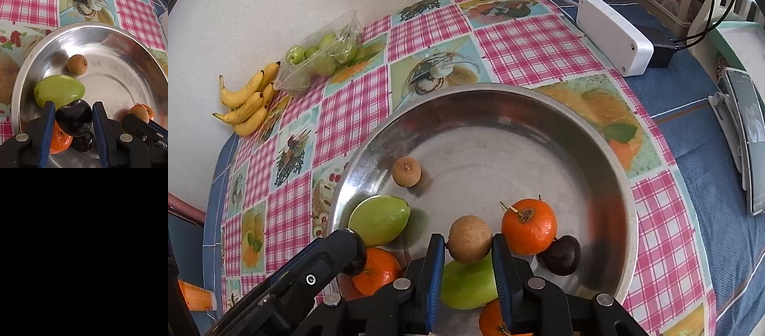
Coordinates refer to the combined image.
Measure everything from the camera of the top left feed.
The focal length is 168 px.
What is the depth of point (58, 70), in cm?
20.3
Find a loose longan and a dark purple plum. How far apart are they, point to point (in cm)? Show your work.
Loose longan: at (76, 65), depth ≈ 19.6 cm
Dark purple plum: at (74, 120), depth ≈ 11.4 cm
Difference across the image ≈ 3.8 cm
Depth difference = 19.6 - 11.4 = 8.2 cm
Straight-line distance = √(difference across the image² + depth difference²) = √(3.8² + 8.2²) = 9.0 cm
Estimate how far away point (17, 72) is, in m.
0.184
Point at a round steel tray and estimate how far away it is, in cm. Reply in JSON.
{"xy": [164, 76], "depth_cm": 23.5}
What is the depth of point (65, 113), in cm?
11.6
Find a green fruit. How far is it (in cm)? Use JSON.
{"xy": [59, 90], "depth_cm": 16.0}
